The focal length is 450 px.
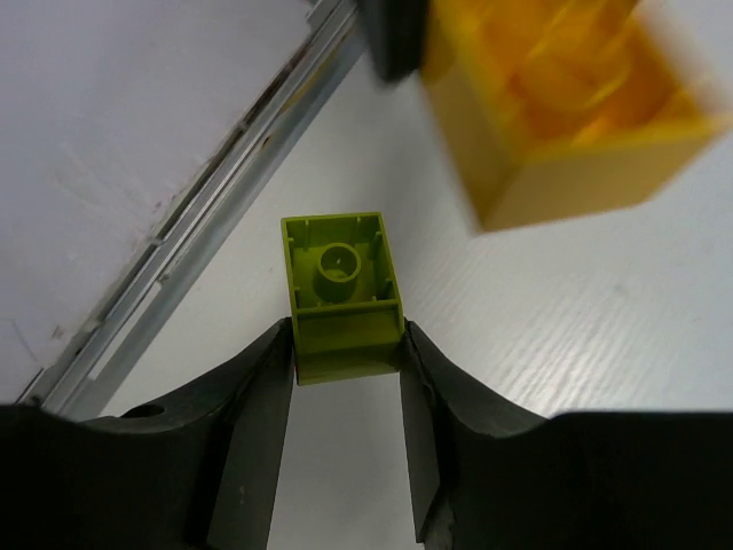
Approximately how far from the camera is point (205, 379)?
93mm

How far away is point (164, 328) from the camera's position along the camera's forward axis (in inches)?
10.72

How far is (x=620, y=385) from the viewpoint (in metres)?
0.222

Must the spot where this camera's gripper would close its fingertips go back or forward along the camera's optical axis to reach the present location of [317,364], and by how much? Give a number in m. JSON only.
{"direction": "back", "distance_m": 0.020}

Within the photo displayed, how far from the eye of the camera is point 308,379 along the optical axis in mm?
135

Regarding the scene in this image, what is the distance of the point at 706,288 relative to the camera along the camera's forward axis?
22.4 cm

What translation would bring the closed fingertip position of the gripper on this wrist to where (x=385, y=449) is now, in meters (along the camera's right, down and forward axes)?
(0.016, 0.072, 0.087)

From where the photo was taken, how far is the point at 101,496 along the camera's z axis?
0.044 m

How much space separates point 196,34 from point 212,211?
126 millimetres

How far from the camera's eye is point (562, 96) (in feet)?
0.200

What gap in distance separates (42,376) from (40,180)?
0.133 m

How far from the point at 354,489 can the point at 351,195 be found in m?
0.164

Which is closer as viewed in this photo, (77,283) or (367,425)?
(367,425)

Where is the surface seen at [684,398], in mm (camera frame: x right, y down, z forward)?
(155, 57, 217)

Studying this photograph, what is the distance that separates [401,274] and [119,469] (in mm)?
213

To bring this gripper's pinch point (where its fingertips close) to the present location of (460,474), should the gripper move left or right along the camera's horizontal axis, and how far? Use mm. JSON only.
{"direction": "right", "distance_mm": 18}

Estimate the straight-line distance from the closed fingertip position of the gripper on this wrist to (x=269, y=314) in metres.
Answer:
0.123

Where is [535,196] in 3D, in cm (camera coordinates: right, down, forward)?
(2.2, -1.1, 5.9)

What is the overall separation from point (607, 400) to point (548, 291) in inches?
2.40

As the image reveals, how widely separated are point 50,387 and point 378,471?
21.0 centimetres

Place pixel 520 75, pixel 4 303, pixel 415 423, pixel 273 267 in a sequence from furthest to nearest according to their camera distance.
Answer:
pixel 4 303 > pixel 273 267 > pixel 415 423 > pixel 520 75

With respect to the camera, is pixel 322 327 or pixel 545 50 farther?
pixel 322 327

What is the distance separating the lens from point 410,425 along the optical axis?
0.106 m

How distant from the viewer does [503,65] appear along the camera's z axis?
63 millimetres

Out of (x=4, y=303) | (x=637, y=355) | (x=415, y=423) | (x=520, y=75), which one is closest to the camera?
(x=520, y=75)

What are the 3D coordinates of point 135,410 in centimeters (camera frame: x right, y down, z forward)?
(-4.0, 2.2, 7.7)
